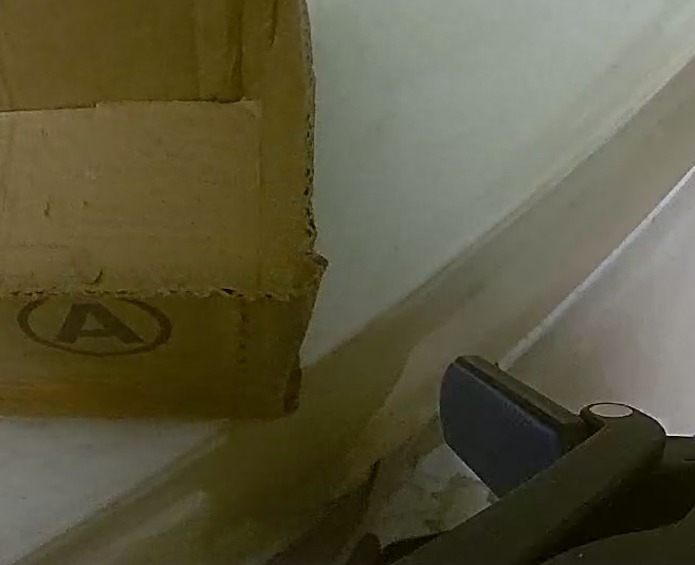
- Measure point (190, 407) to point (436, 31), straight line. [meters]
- Around 0.212 meters, point to point.
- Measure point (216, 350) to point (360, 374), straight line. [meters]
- Around 0.093 meters, point to point.
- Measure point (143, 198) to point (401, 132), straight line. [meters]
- Around 0.109 meters, point to point.
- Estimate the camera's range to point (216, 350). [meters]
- Estimated at 0.201 meters.
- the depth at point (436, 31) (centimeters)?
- I'd estimate 35.3 centimeters.
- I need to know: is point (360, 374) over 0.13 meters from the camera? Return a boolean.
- True
